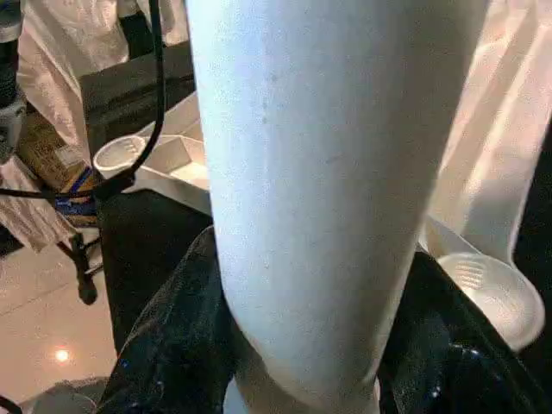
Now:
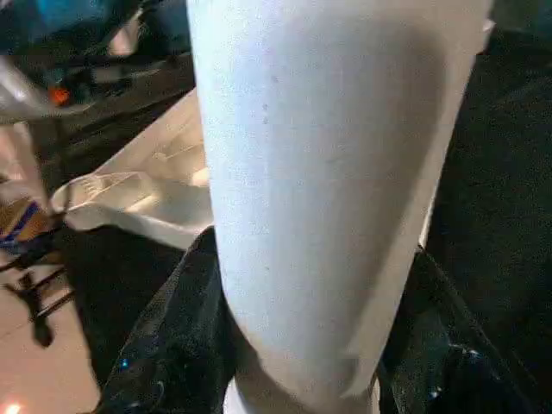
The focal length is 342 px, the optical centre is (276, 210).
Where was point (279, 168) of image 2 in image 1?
moved
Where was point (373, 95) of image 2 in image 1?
moved
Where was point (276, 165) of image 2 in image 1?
moved
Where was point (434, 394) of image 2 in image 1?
on the gripper
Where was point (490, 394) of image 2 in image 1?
on the gripper
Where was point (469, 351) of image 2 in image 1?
on the gripper
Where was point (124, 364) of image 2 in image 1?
on the gripper
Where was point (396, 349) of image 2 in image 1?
on the gripper
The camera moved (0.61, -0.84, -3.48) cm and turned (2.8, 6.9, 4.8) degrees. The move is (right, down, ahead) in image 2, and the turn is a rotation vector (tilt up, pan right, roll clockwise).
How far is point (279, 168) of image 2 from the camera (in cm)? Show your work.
In image 1: it moved, so can't triangulate
Depth by eye ≈ 5.1 cm
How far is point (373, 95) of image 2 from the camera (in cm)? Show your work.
In image 1: it moved, so can't triangulate
Depth by eye ≈ 4.5 cm
